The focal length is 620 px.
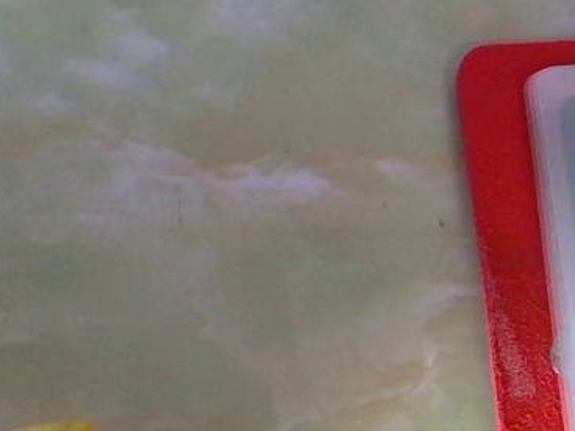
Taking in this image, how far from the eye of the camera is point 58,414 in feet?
0.32

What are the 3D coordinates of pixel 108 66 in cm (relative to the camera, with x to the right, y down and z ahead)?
(-3.0, -2.5, 10.6)

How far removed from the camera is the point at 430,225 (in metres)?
0.10

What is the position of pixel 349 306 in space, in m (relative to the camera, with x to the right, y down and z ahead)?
(0.010, 0.015, 0.101)

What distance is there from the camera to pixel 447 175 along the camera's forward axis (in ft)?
0.34

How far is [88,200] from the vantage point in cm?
10.3

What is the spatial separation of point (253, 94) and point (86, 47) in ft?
0.09

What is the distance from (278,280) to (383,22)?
0.05m

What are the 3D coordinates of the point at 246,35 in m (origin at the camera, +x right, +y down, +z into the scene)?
(-0.007, -0.031, 0.107)

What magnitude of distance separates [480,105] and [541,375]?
0.05 m

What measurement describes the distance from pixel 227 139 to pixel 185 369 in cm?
3.8

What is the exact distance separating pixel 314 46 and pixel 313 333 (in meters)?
0.05

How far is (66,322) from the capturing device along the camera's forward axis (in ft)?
0.33

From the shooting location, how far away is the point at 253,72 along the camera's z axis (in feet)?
0.35

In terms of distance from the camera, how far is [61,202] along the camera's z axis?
103mm

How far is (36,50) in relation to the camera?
0.11m

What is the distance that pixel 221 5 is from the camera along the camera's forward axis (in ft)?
0.35
